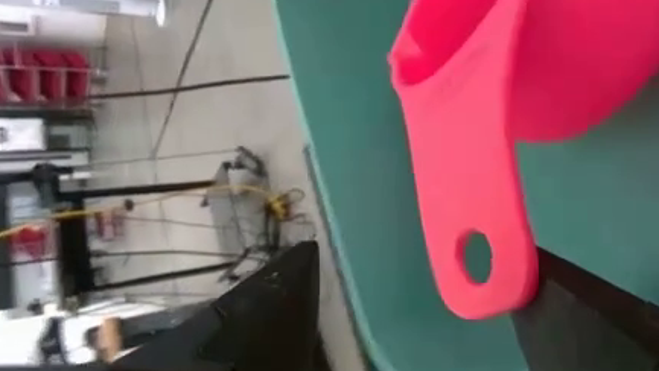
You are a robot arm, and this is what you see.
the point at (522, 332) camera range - 9 cm
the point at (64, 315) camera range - 252 cm
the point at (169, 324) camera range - 220 cm
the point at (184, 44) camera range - 363 cm
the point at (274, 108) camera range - 247 cm
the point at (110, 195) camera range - 264 cm
